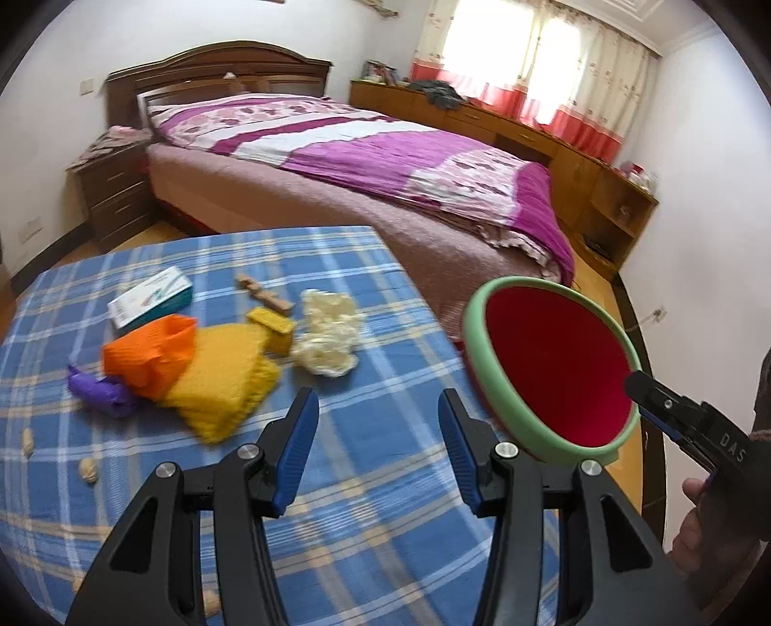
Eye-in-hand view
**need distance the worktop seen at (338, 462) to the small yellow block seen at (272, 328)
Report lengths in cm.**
Approximately 11 centimeters.

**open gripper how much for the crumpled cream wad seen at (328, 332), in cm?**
Approximately 4 centimeters.

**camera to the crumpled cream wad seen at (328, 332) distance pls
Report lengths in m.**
Approximately 0.22 meters.

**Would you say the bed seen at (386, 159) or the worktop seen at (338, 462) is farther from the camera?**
The bed.

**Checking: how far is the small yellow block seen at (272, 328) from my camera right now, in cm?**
Approximately 22 centimeters.

